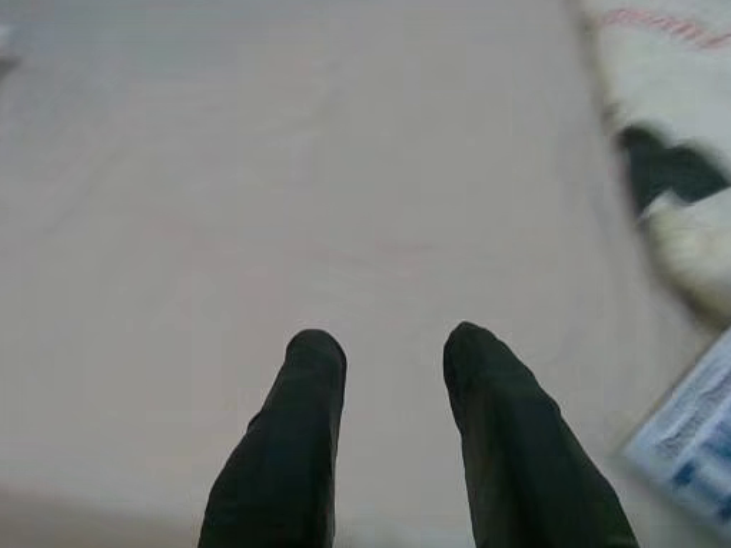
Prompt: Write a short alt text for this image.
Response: A blurry wrist-camera view of a robot gripper over a pale surface, with a few items along the right side.

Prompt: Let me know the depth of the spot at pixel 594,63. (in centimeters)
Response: around 71.8 centimeters

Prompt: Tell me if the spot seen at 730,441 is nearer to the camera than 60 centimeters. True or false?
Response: true

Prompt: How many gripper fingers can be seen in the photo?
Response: Two gripper fingers can be seen.

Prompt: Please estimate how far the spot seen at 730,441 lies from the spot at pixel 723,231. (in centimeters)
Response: around 16.9 centimeters

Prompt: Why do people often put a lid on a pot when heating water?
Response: A lid traps heat and steam, so the water comes to a boil faster.

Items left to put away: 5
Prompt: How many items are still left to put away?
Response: 5 items

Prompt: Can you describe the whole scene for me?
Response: Dark gripper fingers reach up from the bottom of the view over a plain, pale surface. On the right there is a whitish item with a dark patch and some reddish marks, and below it a blue and white item. The picture is quite blurry, so the finer details are hard to make out.

